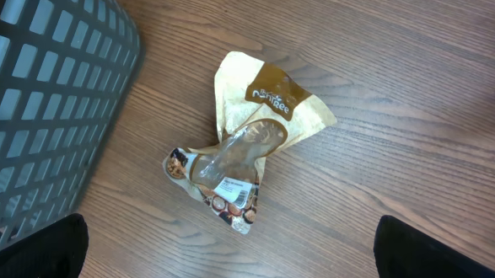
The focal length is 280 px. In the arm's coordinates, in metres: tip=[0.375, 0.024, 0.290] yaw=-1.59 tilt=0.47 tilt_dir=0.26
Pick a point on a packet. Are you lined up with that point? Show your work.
Packet: at (271, 114)
Where the gripper would land: (254, 160)
Error right in the picture ~ 0.020 m
Error up in the picture ~ 0.056 m
Picture right, in the arm's axes = (cos(yaw), sin(yaw)) = (cos(-1.59), sin(-1.59)) = (-0.019, -1.000)
Picture up, in the arm's axes = (-sin(yaw), cos(yaw)) = (1.000, -0.019)
Move = error right * picture right + error up * picture up = 0.020 * (-0.019, -1.000) + 0.056 * (1.000, -0.019) = (0.056, -0.021) m
Target = tip + move = (0.375, 0.024) + (0.056, -0.021) = (0.431, 0.003) m
Length of the move = sqrt(0.056**2 + (-0.021)**2) = 0.060 m
Lined up (within 0.02 m)? 0.060 >= 0.02, so no
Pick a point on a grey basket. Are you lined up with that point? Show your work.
Grey basket: at (51, 50)
Where the gripper would land: (254, 160)
Error right in the picture ~ -0.172 m
Error up in the picture ~ 0.105 m
Picture right, in the arm's axes = (cos(yaw), sin(yaw)) = (cos(-1.59), sin(-1.59)) = (-0.019, -1.000)
Picture up, in the arm's axes = (-sin(yaw), cos(yaw)) = (1.000, -0.019)
Move = error right * picture right + error up * picture up = -0.172 * (-0.019, -1.000) + 0.105 * (1.000, -0.019) = (0.108, 0.170) m
Target = tip + move = (0.375, 0.024) + (0.108, 0.170) = (0.483, 0.194) m
Length of the move = sqrt(0.108**2 + 0.170**2) = 0.201 m
Lined up (within 0.02 m)? 0.201 >= 0.02, so no
